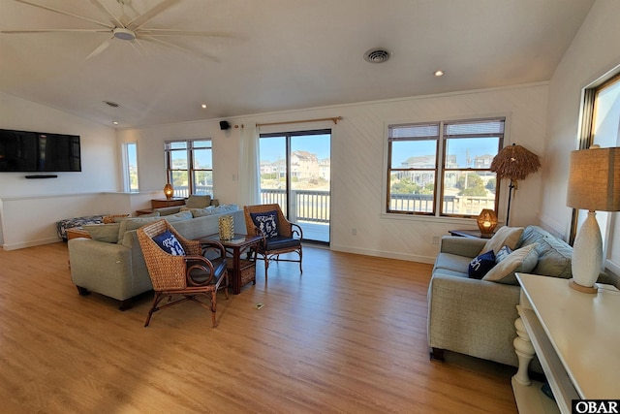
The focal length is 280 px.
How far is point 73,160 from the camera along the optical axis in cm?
625

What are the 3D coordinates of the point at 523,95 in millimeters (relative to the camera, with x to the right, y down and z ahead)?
(2762, -1441, 3662)

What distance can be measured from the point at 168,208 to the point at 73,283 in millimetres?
2261

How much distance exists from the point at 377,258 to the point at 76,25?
16.2 feet

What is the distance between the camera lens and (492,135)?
3.91m

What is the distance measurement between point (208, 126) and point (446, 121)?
4660 millimetres

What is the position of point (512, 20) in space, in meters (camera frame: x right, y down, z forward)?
(1.87, -1.72, 2.61)

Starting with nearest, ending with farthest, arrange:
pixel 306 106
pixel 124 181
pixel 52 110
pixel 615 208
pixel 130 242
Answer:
pixel 615 208
pixel 130 242
pixel 306 106
pixel 52 110
pixel 124 181

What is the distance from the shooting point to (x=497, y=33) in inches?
110

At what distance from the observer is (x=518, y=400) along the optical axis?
168 cm

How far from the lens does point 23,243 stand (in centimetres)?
523

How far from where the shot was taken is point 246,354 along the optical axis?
2.21 meters

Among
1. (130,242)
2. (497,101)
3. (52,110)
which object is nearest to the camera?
(130,242)

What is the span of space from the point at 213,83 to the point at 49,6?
6.30 feet

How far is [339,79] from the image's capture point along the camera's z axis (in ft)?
12.9

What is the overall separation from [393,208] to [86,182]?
22.8ft

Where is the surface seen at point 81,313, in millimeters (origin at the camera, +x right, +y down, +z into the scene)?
(-2278, 1064, 2828)

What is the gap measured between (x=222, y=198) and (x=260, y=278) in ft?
9.84

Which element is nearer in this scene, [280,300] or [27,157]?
[280,300]

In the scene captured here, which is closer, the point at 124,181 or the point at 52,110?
the point at 52,110

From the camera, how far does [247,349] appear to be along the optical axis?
7.44 ft

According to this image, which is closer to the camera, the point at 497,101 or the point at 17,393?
the point at 17,393

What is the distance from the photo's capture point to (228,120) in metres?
5.87
